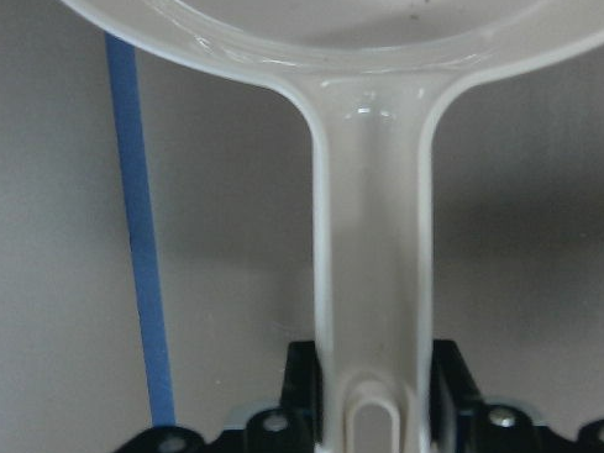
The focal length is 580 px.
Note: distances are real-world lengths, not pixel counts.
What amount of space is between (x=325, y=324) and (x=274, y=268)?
73mm

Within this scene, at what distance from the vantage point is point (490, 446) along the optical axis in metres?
0.10

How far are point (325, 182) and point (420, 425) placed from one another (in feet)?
0.23

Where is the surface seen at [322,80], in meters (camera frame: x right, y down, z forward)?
(0.006, -0.040, 0.158)

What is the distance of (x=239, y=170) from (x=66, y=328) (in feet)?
0.31

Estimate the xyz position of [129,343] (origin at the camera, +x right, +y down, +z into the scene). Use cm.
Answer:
(-6.9, 4.7, 23.4)

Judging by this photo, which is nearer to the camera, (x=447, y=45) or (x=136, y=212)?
(x=447, y=45)

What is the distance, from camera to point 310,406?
0.12m

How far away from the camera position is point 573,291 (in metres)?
0.22

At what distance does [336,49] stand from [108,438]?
0.18 meters

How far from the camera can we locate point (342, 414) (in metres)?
0.15

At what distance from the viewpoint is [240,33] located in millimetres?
197

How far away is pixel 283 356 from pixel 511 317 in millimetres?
92

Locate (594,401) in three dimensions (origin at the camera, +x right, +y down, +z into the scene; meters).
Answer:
(0.120, 0.072, 0.230)

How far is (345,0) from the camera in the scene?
198mm

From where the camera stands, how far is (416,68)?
0.19 m

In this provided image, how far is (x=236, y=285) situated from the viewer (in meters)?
0.23

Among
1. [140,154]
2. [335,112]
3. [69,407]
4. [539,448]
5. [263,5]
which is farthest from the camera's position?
[69,407]

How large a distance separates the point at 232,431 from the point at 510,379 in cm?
15.7

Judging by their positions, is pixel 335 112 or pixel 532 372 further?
pixel 532 372

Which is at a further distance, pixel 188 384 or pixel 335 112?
pixel 188 384

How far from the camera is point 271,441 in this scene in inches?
4.09

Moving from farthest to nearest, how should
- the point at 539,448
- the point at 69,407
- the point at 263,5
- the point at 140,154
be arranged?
1. the point at 69,407
2. the point at 140,154
3. the point at 263,5
4. the point at 539,448
